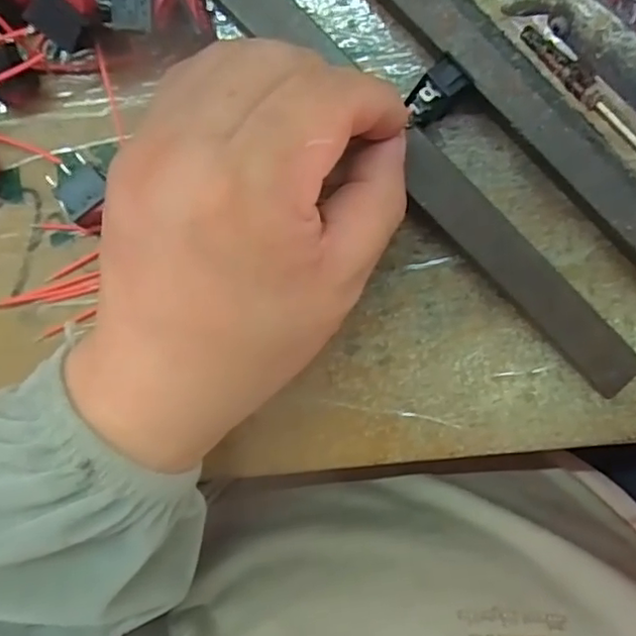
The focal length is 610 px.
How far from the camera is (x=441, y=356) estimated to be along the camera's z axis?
24.9 centimetres

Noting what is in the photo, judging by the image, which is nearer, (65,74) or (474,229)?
(474,229)

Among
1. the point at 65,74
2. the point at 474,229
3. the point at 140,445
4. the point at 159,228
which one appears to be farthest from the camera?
the point at 65,74

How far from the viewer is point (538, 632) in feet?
0.764

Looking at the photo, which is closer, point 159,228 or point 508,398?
point 159,228

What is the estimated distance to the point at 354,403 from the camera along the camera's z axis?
0.257 metres

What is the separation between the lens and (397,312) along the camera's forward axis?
0.249 m

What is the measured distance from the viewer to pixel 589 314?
0.225m

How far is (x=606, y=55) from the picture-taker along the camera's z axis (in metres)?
0.148

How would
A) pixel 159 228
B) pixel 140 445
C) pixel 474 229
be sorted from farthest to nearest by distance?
1. pixel 474 229
2. pixel 140 445
3. pixel 159 228

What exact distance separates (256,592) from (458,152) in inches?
7.96

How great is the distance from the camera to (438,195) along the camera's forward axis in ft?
0.745

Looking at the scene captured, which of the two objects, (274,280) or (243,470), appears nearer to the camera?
(274,280)

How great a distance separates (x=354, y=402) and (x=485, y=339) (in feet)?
0.197

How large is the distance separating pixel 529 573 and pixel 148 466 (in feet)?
0.533

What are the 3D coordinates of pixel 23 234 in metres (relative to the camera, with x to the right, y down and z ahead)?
(-0.119, -0.034, 0.262)

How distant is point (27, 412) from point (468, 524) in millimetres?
183

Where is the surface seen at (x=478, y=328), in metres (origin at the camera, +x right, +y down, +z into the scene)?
(0.066, 0.004, 0.247)

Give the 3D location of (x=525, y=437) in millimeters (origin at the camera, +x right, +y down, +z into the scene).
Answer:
(87, 50, 249)

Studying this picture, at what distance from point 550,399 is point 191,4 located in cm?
20.4

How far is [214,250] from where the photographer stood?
0.520 feet

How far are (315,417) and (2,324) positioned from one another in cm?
13.6

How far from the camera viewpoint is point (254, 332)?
17.3 centimetres
